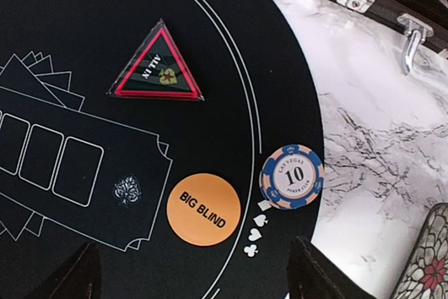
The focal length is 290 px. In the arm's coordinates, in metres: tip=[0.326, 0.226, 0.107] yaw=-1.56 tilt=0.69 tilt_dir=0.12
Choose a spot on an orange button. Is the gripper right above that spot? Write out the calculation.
Orange button: at (203, 202)
Going straight down, the gripper lands at: (206, 221)
Offset right in the image ≈ -0.002 m
Offset up in the image ≈ 0.013 m
Image right, in the arm's axes = (cos(yaw), sin(yaw)) = (cos(-1.56), sin(-1.56)) = (0.011, -1.000)
Image up, in the arm's axes = (-sin(yaw), cos(yaw)) = (1.000, 0.011)
Move = offset right * image right + offset up * image up = -0.002 * (0.011, -1.000) + 0.013 * (1.000, 0.011) = (0.013, 0.002) m
Goal = tip + move = (0.326, 0.226) + (0.013, 0.002) = (0.339, 0.228) m
Length of the move = sqrt(0.013^2 + 0.002^2) = 0.013 m
Lined up (within 0.02 m)? 0.013 < 0.02, so yes
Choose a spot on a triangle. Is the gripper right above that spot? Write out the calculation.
Triangle: at (157, 73)
Going straight down, the gripper lands at: (206, 221)
Offset right in the image ≈ -0.033 m
Offset up in the image ≈ 0.102 m
Image right, in the arm's axes = (cos(yaw), sin(yaw)) = (cos(-1.56), sin(-1.56)) = (0.011, -1.000)
Image up, in the arm's axes = (-sin(yaw), cos(yaw)) = (1.000, 0.011)
Move = offset right * image right + offset up * image up = -0.033 * (0.011, -1.000) + 0.102 * (1.000, 0.011) = (0.102, 0.034) m
Goal = tip + move = (0.326, 0.226) + (0.102, 0.034) = (0.428, 0.260) m
Length of the move = sqrt(0.102^2 + 0.034^2) = 0.108 m
Lined up (within 0.02 m)? 0.108 >= 0.02, so no
